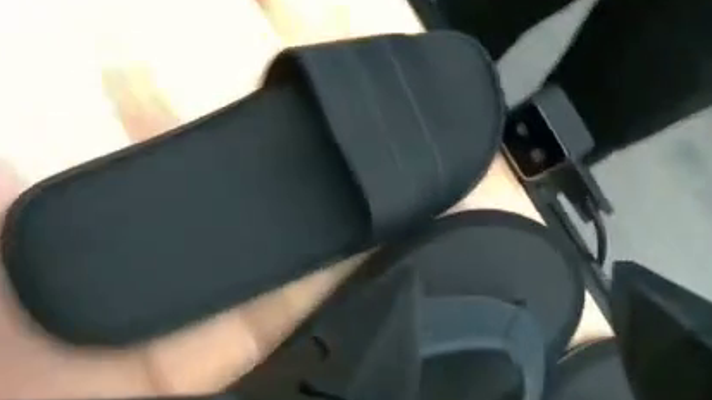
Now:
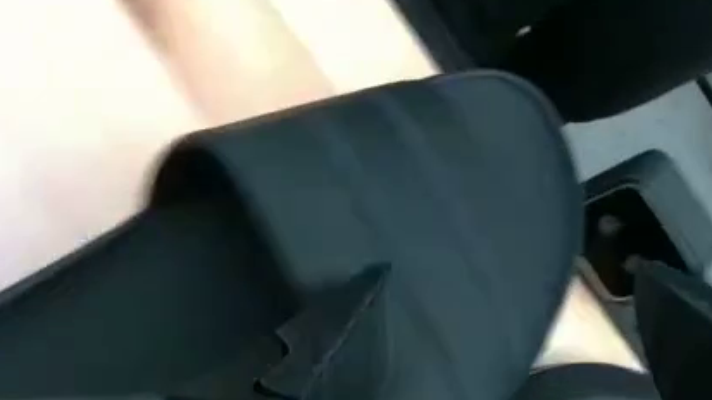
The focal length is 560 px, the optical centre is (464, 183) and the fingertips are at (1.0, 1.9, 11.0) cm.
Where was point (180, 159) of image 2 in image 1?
[280, 63]
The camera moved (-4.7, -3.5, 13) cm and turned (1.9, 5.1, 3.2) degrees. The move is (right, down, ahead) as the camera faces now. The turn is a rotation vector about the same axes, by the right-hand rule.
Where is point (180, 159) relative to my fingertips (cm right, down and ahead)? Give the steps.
Match in image 1: (280, 63)
Lens distortion: small
With the camera's turn undone = (280, 63) rotated by (-1.9, -5.1, -3.2) degrees = (218, 91)
Shift in y = 91 - 159 = -68 px
Pixels from centre = 91 - 183 = -92 px
Depth = (focal length * move down - pixels from centre * move ahead) / shift = (560 * (-3.5) - (-92) * 13) / (-68) = (-1960 - (-1196)) / (-68) = -764 / (-68) = 11.2 cm
Right of the camera = (x - centre x) * depth / focal length = (180 - 464) * 11.2 / 560 = -5.7 cm
Down from the camera = (y - centre y) * depth / focal length = (159 - 183) * 11.2 / 560 = -0.5 cm
Offset = (right, down, depth) - fingertips = (-5.7, -0.5, 11.2) - (1.0, 1.9, 11.0) = (-6.7, -2.4, 0.2) cm
Is that point where the fingertips would close? no
